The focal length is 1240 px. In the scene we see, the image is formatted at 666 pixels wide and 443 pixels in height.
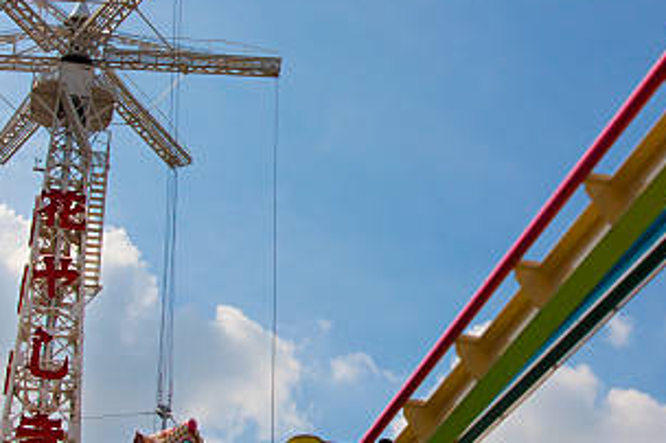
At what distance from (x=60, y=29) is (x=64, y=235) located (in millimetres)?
7097

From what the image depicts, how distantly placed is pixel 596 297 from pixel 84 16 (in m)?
31.8

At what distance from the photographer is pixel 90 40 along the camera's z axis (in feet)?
135

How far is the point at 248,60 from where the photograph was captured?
142 feet

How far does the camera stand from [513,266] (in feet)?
37.3

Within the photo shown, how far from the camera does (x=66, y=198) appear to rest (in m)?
38.6

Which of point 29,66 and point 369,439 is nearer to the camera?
point 369,439

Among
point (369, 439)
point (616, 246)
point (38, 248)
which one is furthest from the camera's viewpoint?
point (38, 248)

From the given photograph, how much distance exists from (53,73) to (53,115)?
135cm

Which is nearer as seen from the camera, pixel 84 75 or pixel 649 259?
pixel 649 259

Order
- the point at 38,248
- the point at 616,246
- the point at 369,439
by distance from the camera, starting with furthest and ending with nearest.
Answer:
the point at 38,248, the point at 369,439, the point at 616,246

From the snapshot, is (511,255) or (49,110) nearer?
(511,255)

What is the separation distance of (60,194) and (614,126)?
30.7 m

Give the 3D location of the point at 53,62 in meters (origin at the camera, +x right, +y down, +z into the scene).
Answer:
(-8.84, -5.07, 40.51)

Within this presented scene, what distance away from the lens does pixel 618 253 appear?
1079 centimetres

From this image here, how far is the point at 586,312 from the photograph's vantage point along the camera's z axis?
1240 centimetres

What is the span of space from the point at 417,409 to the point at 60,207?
87.2ft

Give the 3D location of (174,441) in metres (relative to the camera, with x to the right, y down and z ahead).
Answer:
(-4.15, 5.80, 33.72)

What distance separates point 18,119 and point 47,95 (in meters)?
3.08

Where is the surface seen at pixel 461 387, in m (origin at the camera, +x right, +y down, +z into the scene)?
(1.35, 1.74, 13.07)

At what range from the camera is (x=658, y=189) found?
10.2m

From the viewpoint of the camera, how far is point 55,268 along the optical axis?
37.9 m

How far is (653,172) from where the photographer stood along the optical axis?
10258 millimetres
